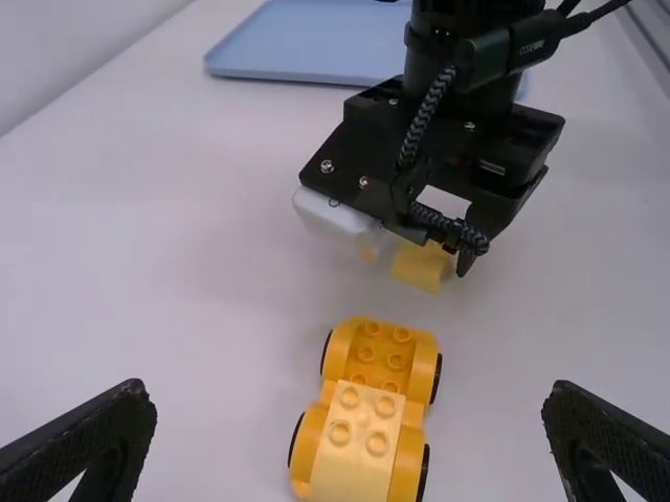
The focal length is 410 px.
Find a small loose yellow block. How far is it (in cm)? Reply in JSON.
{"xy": [419, 267], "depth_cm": 26.1}
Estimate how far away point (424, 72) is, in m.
0.19
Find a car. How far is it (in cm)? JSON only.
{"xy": [393, 359], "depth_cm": 21.4}
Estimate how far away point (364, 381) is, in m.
0.20
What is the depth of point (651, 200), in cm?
32.4
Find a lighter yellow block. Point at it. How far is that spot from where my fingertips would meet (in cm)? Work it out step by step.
Where the fingertips would meet: pixel (346, 403), depth: about 9.5 cm
Lighter yellow block: pixel (358, 445), depth: about 16.9 cm
Ahead = object depth - fingertip depth = 16.9 - 9.5 = 7.4 cm
Right of the fingertips: about 0.6 cm
Down from the fingertips: about 4.4 cm
Total distance = sqrt(ahead^2 + right^2 + down^2) = sqrt(7.4^2 + 0.6^2 + 4.4^2) = 8.6 cm
